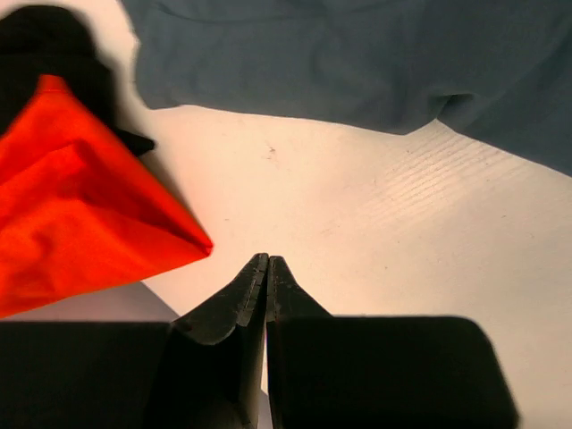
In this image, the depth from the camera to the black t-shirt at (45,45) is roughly twenty-eight centimetres.
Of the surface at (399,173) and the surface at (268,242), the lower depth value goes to the surface at (399,173).
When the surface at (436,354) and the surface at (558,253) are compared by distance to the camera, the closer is the surface at (436,354).
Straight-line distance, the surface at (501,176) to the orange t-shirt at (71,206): thirty-one centimetres.
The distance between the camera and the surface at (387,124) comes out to twenty-three centimetres.
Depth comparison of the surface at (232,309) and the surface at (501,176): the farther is the surface at (501,176).
